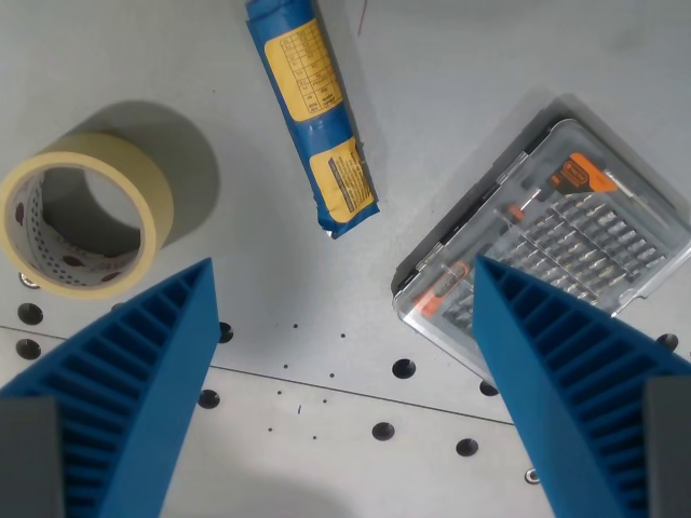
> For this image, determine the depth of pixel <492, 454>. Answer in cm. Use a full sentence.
Pixel <492, 454> appears at a camera distance of 53.0cm.
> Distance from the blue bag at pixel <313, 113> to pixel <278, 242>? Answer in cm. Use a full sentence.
Measured point to point, pixel <278, 242> and the blue bag at pixel <313, 113> are 10.3cm apart.
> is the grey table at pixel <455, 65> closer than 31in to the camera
yep
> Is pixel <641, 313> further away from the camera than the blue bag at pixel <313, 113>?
yep
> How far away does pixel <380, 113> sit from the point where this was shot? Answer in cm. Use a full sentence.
The camera sees pixel <380, 113> at a depth of 41.8cm.
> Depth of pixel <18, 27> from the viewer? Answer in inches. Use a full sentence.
Relative to the camera, pixel <18, 27> sits at a depth of 15.5in.
